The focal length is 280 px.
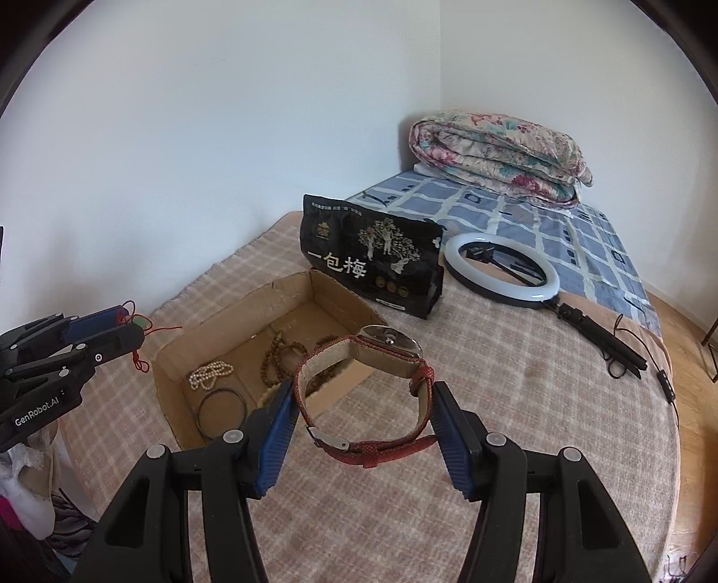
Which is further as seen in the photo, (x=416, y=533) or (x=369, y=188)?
(x=369, y=188)

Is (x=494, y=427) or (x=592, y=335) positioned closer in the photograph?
(x=494, y=427)

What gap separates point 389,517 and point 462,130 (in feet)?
3.680

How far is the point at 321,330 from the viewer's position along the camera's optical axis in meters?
0.378

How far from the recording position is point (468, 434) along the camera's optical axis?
78 mm

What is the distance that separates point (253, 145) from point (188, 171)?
0.161m

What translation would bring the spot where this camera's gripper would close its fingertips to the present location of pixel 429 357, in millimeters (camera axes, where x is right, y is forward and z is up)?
(88, 220, -23)

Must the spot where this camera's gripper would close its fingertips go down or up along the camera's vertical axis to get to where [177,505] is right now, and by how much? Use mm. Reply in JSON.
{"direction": "down", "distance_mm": 18}

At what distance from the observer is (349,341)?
0.398 feet

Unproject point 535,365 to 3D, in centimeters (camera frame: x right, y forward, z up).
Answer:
(24.7, 33.0, -7.6)

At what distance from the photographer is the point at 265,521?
0.661ft

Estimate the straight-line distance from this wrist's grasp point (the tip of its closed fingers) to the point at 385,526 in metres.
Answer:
0.181

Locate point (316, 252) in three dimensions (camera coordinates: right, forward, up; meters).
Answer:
(-0.074, 0.442, 0.097)

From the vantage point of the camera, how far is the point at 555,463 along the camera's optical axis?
0.198 feet

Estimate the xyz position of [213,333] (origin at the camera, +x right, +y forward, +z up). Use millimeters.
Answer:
(-195, 326, -29)

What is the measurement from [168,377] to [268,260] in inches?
12.20

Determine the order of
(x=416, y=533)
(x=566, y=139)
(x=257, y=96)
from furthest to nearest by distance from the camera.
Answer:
1. (x=566, y=139)
2. (x=257, y=96)
3. (x=416, y=533)

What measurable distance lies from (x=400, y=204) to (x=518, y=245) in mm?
379

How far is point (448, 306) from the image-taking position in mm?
421

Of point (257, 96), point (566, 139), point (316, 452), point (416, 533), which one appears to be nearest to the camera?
point (416, 533)

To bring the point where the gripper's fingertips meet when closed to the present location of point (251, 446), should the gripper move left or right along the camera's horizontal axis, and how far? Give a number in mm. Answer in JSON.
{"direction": "left", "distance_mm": 35}

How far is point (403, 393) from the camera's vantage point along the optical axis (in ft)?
1.022

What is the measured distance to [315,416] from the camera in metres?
0.287

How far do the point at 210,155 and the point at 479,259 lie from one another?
58.1 centimetres

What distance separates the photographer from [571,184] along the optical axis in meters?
0.719

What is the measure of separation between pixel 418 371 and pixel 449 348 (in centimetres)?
26.7

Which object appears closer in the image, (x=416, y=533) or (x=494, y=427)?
(x=416, y=533)
